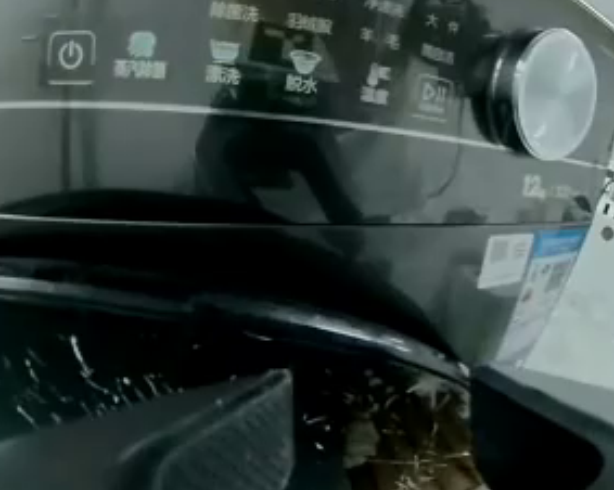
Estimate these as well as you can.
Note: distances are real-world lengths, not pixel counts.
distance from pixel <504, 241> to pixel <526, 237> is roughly 2cm
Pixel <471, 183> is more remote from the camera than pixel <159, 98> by 3cm.
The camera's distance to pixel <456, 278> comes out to 17cm.
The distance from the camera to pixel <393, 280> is 16cm.
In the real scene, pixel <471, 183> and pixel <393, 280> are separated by 6cm, point to point.
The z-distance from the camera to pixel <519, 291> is 19cm.
